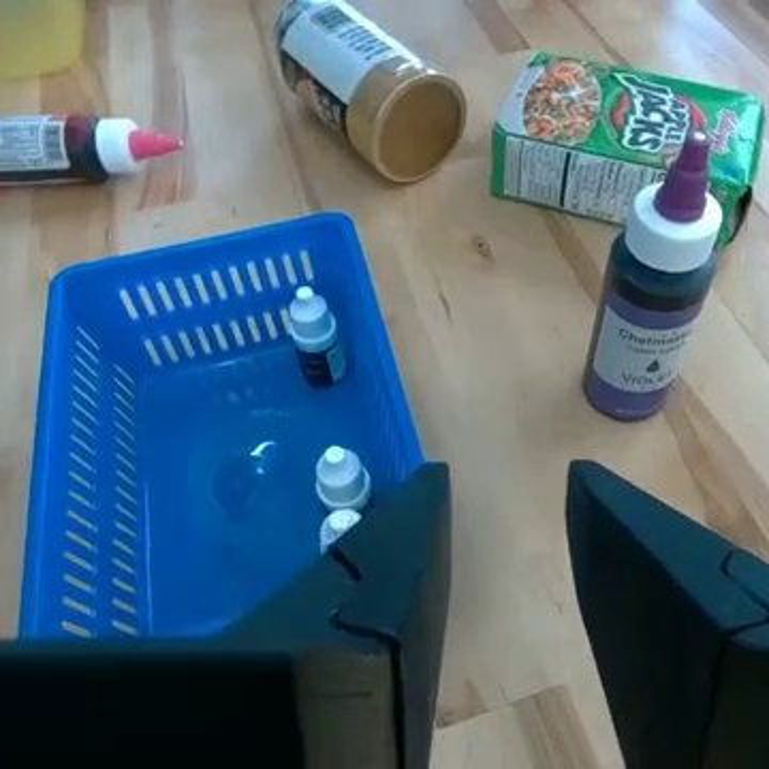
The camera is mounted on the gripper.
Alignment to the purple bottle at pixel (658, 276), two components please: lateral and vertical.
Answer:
Slide 5.3 cm to the right and 0.9 cm up.
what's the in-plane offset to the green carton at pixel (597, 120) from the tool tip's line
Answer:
I'd say 5.6 cm to the right and 5.5 cm up.
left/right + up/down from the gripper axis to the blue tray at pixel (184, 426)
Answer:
The in-plane displacement from the gripper axis to the blue tray at pixel (184, 426) amounts to 12.1 cm to the left and 6.0 cm down.
